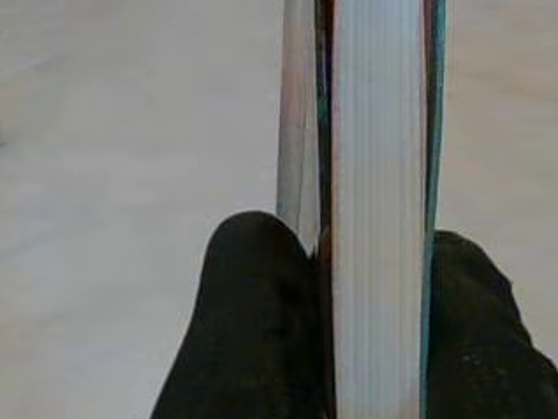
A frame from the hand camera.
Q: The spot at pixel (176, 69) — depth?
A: 0.562m
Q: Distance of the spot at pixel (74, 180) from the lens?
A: 0.458m
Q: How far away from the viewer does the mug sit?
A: No mug in this image
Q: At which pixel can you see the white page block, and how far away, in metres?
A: (377, 41), 0.068m
